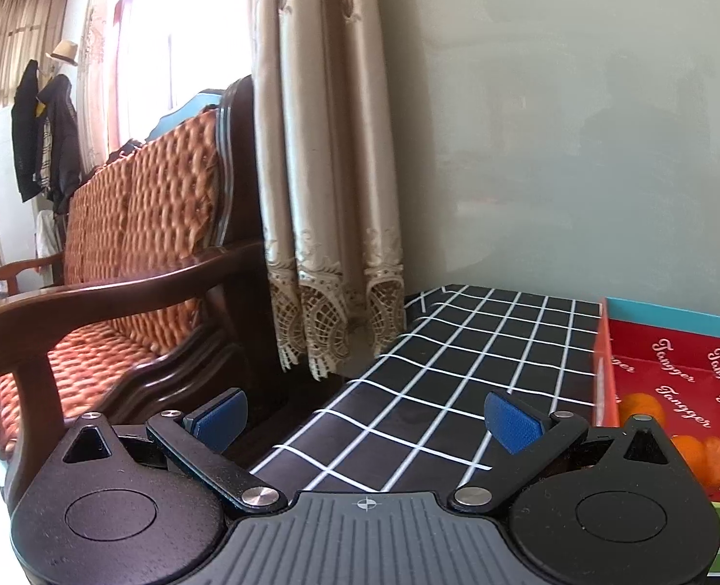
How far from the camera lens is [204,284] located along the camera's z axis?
51.3 centimetres

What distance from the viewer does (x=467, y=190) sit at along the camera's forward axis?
523mm

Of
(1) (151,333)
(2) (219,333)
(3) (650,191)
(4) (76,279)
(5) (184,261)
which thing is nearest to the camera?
(3) (650,191)

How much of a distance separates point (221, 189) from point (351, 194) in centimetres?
25.1

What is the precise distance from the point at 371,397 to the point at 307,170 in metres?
0.329

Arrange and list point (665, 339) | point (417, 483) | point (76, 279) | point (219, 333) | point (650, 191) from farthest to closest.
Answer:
1. point (76, 279)
2. point (219, 333)
3. point (650, 191)
4. point (665, 339)
5. point (417, 483)

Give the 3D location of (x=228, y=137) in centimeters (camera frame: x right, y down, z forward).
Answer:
(-23.3, -27.6, 57.3)

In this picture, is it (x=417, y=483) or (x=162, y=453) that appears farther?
(x=417, y=483)

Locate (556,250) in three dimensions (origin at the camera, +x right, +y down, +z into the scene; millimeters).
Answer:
(285, -64, 470)

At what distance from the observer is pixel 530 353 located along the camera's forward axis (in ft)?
1.045

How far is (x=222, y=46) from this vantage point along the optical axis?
0.835m

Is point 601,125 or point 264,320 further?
point 264,320

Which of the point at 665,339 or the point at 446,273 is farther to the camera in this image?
the point at 446,273

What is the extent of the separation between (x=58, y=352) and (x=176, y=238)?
0.490 metres

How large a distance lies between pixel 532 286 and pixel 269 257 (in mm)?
402

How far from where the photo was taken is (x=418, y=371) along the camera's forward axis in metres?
0.308

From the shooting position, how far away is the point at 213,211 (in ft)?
1.989

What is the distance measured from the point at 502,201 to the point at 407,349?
29.4 centimetres

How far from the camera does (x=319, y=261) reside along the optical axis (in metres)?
0.508

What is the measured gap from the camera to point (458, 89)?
478 mm

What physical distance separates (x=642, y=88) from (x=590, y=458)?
0.520 metres

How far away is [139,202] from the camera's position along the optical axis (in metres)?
0.788

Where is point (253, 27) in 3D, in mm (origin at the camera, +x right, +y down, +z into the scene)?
(-173, -428, 450)
